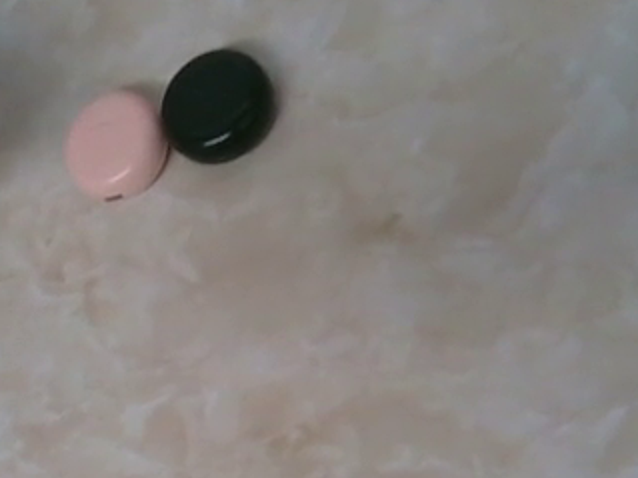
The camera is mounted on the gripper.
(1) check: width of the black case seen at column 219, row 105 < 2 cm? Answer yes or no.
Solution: no
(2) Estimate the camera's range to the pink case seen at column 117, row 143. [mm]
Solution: 335 mm
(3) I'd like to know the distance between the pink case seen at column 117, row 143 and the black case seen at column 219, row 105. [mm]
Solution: 49 mm
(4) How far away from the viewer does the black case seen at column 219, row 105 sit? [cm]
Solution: 31.7 cm
